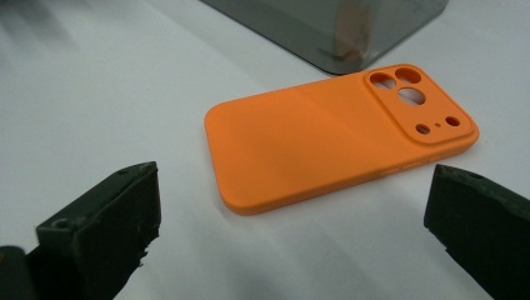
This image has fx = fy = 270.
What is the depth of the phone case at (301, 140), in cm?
16.1
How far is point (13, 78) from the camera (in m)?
0.214
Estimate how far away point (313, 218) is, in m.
0.138
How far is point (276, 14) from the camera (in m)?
0.250
